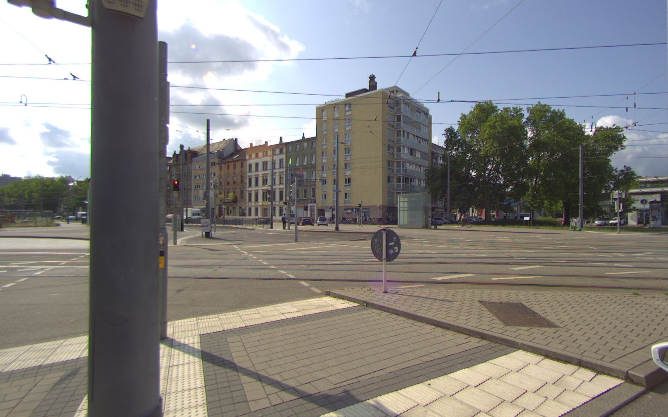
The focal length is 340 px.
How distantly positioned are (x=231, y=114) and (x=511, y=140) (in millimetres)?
53451

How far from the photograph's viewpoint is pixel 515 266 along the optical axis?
991cm

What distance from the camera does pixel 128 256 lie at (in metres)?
11.2

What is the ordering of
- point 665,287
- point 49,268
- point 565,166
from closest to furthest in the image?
point 665,287 < point 49,268 < point 565,166

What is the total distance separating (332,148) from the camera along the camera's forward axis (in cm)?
6712

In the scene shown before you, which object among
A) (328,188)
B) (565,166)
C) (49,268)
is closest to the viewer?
(49,268)

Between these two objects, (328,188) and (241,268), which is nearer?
(241,268)

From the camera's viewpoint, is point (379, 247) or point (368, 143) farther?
point (368, 143)

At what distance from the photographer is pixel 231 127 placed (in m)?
4.88

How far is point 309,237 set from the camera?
1998 cm

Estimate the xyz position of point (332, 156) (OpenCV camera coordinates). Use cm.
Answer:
(-80, -1026, 6713)

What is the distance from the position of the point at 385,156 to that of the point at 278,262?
52032 mm

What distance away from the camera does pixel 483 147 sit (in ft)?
176

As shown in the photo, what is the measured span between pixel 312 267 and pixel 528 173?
188ft

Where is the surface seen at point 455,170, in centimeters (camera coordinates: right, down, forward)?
(1997, -648, 5735)

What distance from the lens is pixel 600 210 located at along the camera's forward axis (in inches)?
2391

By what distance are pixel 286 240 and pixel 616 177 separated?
63119 millimetres

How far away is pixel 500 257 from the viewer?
466 inches

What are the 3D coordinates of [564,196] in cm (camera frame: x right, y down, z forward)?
(3783, -232, 5678)

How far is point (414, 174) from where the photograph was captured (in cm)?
6575

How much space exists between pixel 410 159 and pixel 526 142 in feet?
67.1

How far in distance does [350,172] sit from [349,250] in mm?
50938

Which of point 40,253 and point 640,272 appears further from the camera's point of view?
point 40,253
